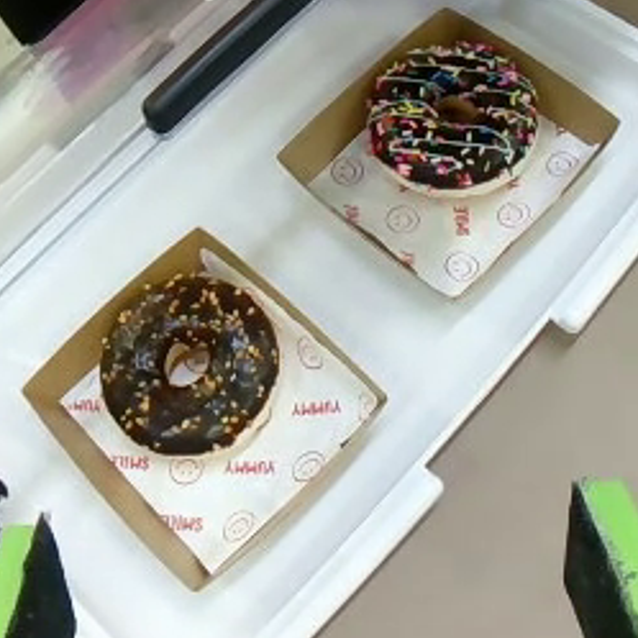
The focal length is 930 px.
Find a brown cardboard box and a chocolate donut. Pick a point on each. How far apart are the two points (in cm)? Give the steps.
Brown cardboard box: pixel (75, 359), depth: about 47.5 cm
Chocolate donut: pixel (178, 316), depth: about 46.8 cm
Offset in the image plane: about 6.0 cm
Depth offset = 47.5 - 46.8 = 0.7 cm
Distance = sqrt(offset in the image plane^2 + depth offset^2) = sqrt(6.0^2 + 0.7^2) = 6.0 cm
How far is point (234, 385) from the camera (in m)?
0.447
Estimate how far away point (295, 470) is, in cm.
44.4
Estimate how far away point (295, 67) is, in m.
0.558
